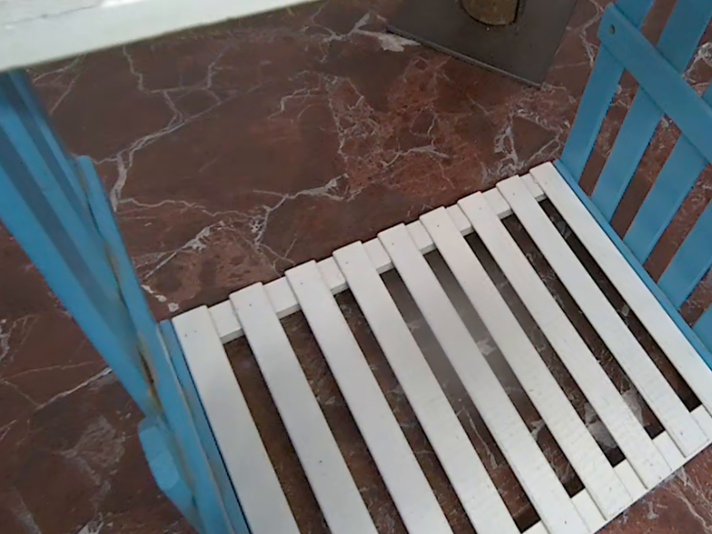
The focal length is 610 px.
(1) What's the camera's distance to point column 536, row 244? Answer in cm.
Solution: Approximately 40.1 cm
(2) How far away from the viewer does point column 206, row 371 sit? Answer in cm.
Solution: Approximately 35.8 cm
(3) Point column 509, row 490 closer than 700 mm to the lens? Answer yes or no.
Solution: Yes
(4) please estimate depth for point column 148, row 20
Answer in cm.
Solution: Approximately 12.2 cm
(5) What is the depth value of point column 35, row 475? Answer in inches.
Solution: Approximately 14.0 in
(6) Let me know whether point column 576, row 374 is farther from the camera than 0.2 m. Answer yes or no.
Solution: Yes
